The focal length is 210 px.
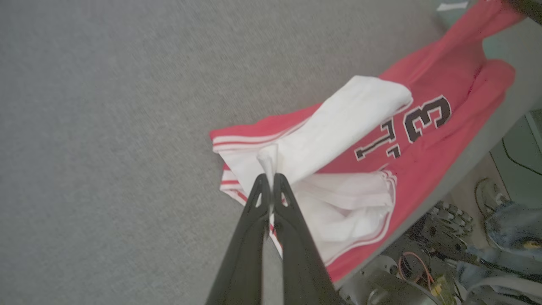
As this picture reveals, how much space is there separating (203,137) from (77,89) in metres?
0.113

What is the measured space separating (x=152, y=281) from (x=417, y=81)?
0.359 metres

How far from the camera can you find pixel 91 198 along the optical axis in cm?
16.7

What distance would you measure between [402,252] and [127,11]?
0.697 metres

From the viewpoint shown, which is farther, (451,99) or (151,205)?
(451,99)

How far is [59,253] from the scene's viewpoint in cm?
15.9

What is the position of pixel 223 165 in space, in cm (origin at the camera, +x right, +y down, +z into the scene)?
(-4.4, 0.3, 19.2)

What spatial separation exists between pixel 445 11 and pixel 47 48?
18.75 inches

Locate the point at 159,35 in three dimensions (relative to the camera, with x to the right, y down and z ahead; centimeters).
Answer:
(-10.4, -11.8, 18.8)

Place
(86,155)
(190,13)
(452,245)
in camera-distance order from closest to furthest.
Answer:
(86,155) < (190,13) < (452,245)

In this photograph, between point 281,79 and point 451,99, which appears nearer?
point 281,79

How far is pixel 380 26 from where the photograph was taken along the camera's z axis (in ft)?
0.802

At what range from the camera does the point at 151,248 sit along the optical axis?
6.91 inches

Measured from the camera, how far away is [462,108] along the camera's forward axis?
257 mm

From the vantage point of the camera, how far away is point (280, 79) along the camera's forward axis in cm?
21.0

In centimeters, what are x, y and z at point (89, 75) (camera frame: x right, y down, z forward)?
(-15.9, -7.6, 17.3)

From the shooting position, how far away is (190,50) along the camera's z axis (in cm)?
19.3

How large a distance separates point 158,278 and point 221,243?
0.197 feet

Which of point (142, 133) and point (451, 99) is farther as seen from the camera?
point (451, 99)

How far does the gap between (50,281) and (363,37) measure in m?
0.387

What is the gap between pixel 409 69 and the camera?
237mm

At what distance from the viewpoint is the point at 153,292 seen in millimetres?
175

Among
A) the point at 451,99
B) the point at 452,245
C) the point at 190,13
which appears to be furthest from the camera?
the point at 452,245
